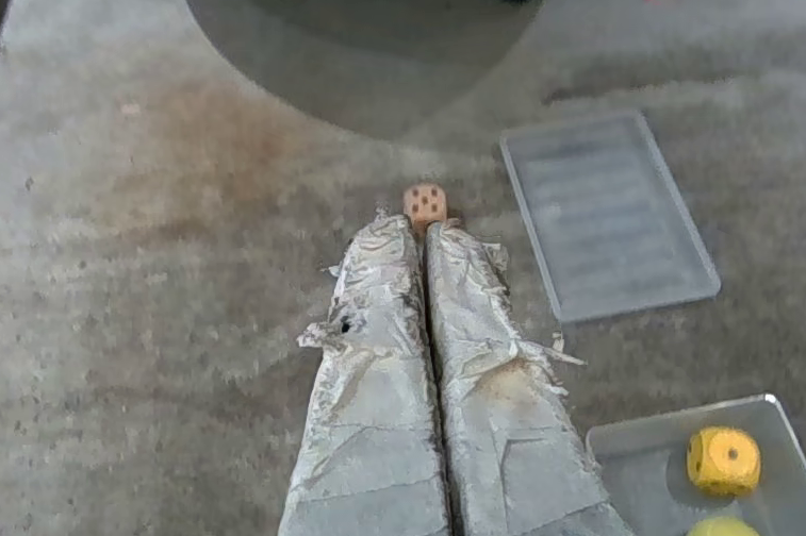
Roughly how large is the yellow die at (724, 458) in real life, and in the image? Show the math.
Physical span: about 6.8 cm
Edge pixels: (724, 426), (724, 497)
Span in pixels = 497 - 426 = 71 px
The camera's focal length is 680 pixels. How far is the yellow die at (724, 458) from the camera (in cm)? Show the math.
Distance = focal length * physical span / span in pixels = 680 * 6.8 / 71 = 65.1 cm
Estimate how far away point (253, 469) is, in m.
0.707
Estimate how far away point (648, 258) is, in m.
0.776
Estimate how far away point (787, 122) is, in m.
0.858
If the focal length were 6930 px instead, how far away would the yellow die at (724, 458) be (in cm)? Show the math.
Distance = focal length * physical span / span in pixels = 6930 * 6.8 / 71 = 663.7 cm
